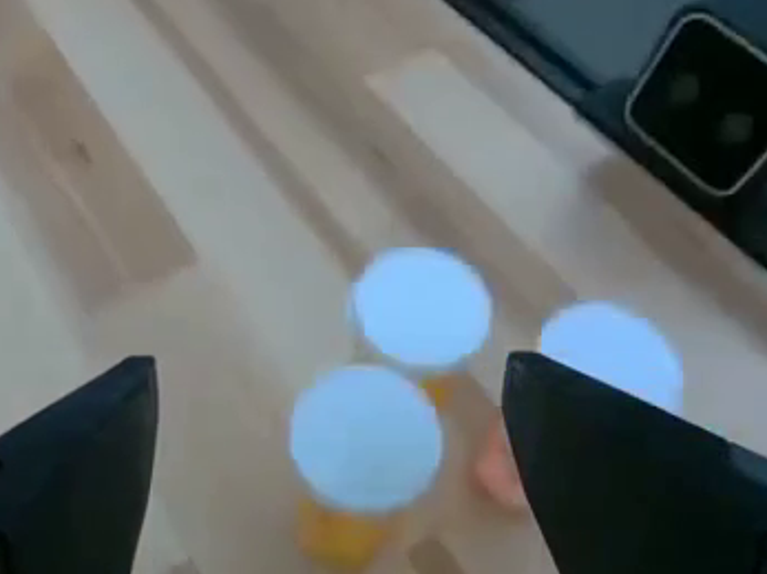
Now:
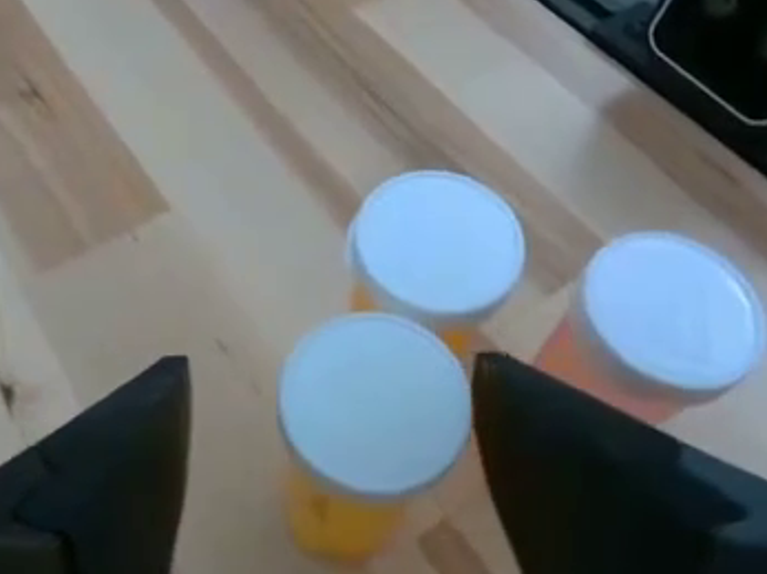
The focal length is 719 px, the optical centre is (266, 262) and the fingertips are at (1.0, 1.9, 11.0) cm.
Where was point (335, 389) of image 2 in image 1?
[335, 422]
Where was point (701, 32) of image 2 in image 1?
[670, 113]
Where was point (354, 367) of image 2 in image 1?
[350, 410]
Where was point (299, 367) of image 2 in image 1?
[306, 404]
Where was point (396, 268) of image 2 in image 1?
[385, 327]
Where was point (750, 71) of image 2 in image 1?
[713, 148]
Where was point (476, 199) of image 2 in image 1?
[450, 271]
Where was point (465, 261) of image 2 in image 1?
[440, 324]
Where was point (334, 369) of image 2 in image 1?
[335, 407]
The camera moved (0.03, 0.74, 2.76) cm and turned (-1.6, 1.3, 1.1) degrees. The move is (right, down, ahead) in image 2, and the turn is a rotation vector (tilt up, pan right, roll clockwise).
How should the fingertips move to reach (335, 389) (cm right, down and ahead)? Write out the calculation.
Same point in image 1: (335, 422)
Lens distortion: small
Corrected for the turn = (335, 422) rotated by (1.6, -1.3, -1.1) degrees = (321, 400)
Shift in x = 321 - 335 = -14 px
Pixels from centre = 321 - 266 = 55 px
Depth = (focal length · move right - pixels from centre · move ahead) / shift = (719 · 0.03 - 55 · 2.76) / (-14) = (21.57 - 151.8) / (-14) = -130.23 / (-14) = 9.3 cm
Right of the camera = (x - centre x) · depth / focal length = (335 - 266) · 9.3 / 719 = 0.9 cm
Down from the camera = (y - centre y) · depth / focal length = (389 - 262) · 9.3 / 719 = 1.6 cm
From the fingertips = (right, down, depth) - fingertips = (0.9, 1.6, 9.3) - (1.0, 1.9, 11.0) = (-0.1, -0.3, -1.7) cm
Between the fingers? yes
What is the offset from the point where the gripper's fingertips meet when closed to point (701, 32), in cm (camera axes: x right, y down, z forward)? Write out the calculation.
Same point in image 1: (670, 113)
Lens distortion: small
Corrected for the turn = (670, 113) rotated by (1.6, -1.3, -1.1) degrees = (648, 86)
Shift in y = 86 - 32 = 54 px
Pixels from centre = 86 - 262 = -176 px
Depth = (focal length · move down - pixels from centre · move ahead) / shift = (719 · 0.74 - (-176) · 2.76) / 54 = (532.06 - (-485.76)) / 54 = 1017.82 / 54 = 18.8 cm
Right of the camera ≈ 11.5 cm
Down from the camera ≈ -6.2 cm
From the fingertips = (right, down, depth) - fingertips = (11.5, -6.2, 18.8) - (1.0, 1.9, 11.0) = (10.5, -8.1, 7.8) cm
Between the fingers? no
